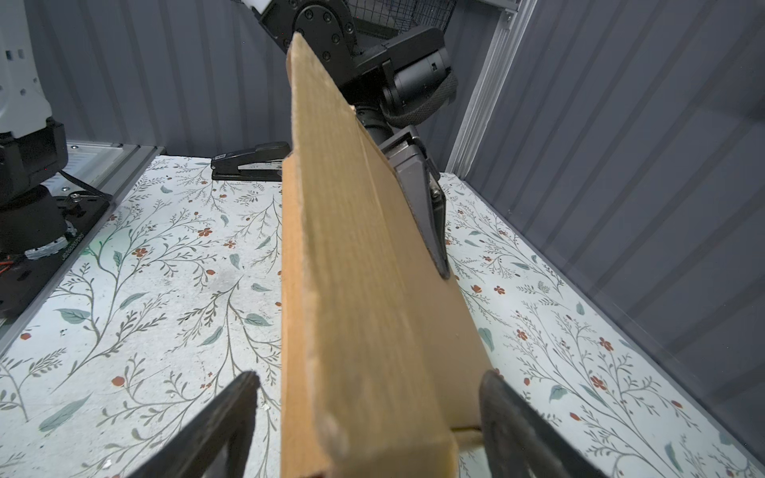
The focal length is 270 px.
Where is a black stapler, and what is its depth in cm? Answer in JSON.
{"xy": [248, 161], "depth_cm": 51.8}
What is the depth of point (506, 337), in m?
0.35
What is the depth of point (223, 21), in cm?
48.9
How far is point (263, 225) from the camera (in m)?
0.44
